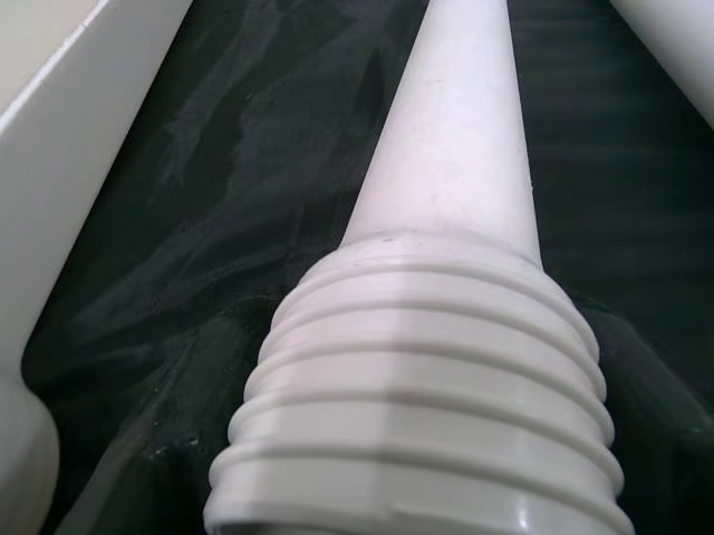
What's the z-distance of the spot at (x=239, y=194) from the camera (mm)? 142 millimetres
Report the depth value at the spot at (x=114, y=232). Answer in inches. 5.1 inches
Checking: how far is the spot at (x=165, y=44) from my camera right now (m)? 0.178 metres
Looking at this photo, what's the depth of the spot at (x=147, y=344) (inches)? 4.4 inches
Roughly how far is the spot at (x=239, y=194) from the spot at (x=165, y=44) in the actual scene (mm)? 85 millimetres
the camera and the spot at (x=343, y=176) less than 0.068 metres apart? no
